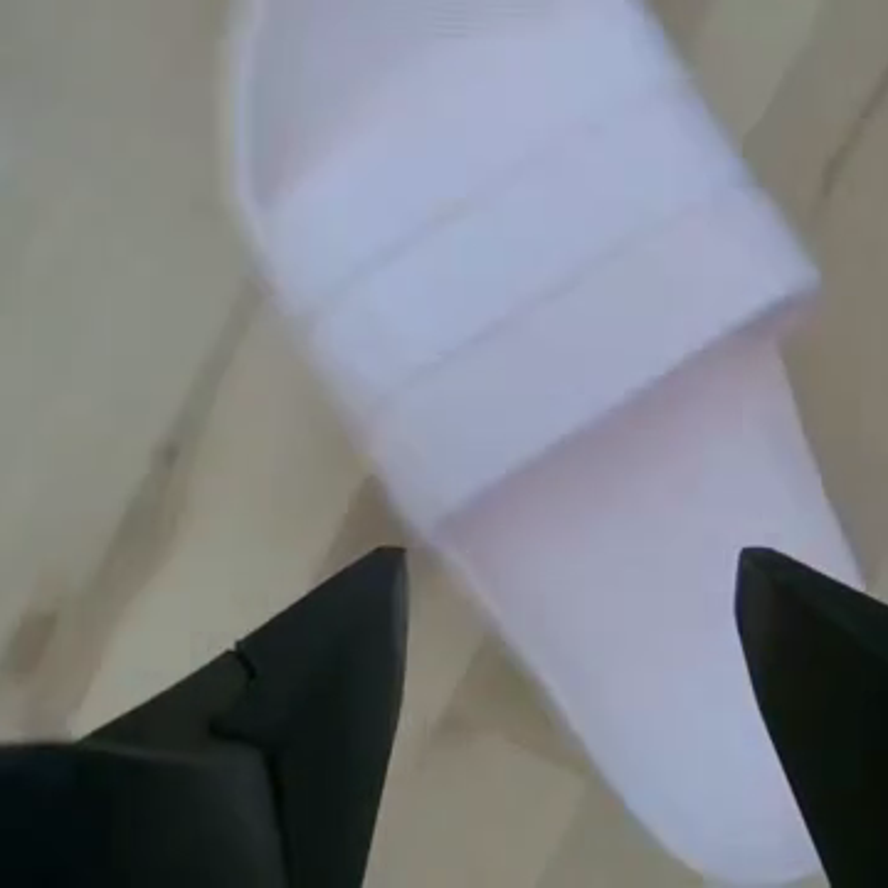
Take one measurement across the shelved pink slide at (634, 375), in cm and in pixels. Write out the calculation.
Physical span ≈ 9.2 cm
Opposite edges: (403, 513), (814, 269)
Span in pixels = √((814 − 403)² + (513 − 269)²) = 478 px
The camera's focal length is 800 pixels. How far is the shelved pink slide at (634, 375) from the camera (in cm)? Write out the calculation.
Distance from the camera = focal length × physical span ÷ span in pixels = 800 × 9.2 ÷ 478 = 15.4 cm
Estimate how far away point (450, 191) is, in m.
0.145
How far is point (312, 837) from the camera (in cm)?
6.7
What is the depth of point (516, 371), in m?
0.147
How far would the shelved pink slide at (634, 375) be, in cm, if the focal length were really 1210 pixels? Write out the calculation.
Distance from the camera = focal length × physical span ÷ span in pixels = 1210 × 9.2 ÷ 478 = 23.3 cm
